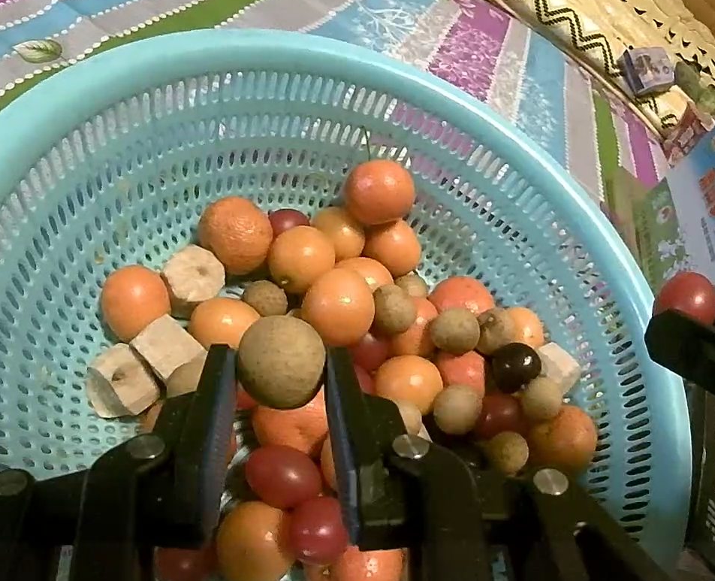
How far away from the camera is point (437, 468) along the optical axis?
0.257ft

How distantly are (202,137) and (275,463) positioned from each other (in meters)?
0.164

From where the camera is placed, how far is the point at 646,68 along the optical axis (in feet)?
2.109

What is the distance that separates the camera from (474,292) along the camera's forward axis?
28.2 cm

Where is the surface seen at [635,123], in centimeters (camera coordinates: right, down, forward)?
(49.5, -26.7, 66.0)

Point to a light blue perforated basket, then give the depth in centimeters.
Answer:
(2, 209), 12.4 centimeters

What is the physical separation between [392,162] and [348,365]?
0.180 m

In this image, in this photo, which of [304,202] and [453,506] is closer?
[453,506]

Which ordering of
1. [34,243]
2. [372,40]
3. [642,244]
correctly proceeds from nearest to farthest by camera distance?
1. [34,243]
2. [642,244]
3. [372,40]

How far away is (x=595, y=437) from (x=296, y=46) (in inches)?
10.60

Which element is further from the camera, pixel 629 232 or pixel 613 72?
pixel 613 72

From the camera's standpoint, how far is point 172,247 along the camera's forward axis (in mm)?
233

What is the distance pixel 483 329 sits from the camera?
9.96 inches

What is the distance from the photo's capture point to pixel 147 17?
330mm

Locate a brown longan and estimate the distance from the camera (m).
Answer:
(282, 363), 0.113 m

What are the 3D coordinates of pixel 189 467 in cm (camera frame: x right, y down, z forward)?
(-2.8, 3.2, 7.4)

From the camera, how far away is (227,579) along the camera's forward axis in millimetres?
164

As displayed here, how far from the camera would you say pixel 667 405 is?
20.6 cm

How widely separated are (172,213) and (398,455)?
0.198 metres
